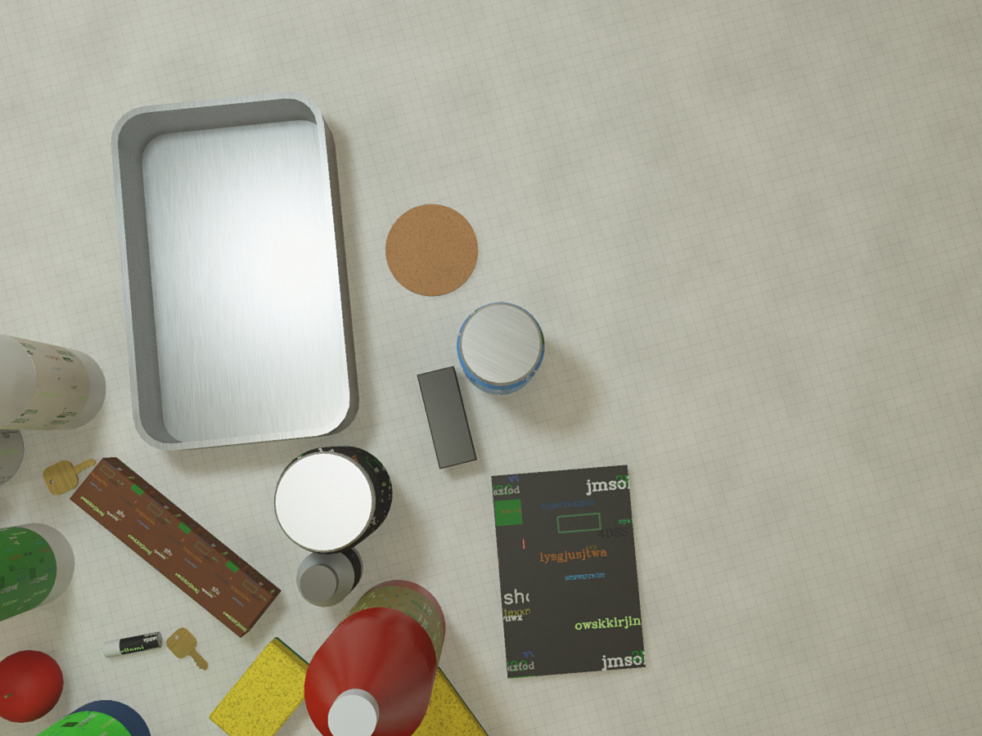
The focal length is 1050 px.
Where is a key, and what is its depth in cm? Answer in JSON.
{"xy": [64, 475], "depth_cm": 96.5}
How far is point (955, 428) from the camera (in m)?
0.97
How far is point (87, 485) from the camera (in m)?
0.93
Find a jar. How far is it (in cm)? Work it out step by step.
Location: (500, 347)
Edge pixels: (500, 302), (500, 394)
Apparent size = 394 − 302 = 92 px
True size ≈ 7.6 cm
Distance from the camera = focal length × true size ÷ apparent size = 1050 × 7.6 ÷ 92 = 86.7 cm
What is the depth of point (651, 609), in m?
0.96
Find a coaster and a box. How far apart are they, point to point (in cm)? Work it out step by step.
Coaster: at (431, 249), depth ≈ 97.8 cm
Box: at (175, 545), depth ≈ 92.9 cm
Gap in the image plane ≈ 34.9 cm
Depth gap = 97.8 − 92.9 = 4.9 cm
Distance = √(gap in the image plane² + depth gap²) = √(34.9² + 4.9²) = 35.2 cm
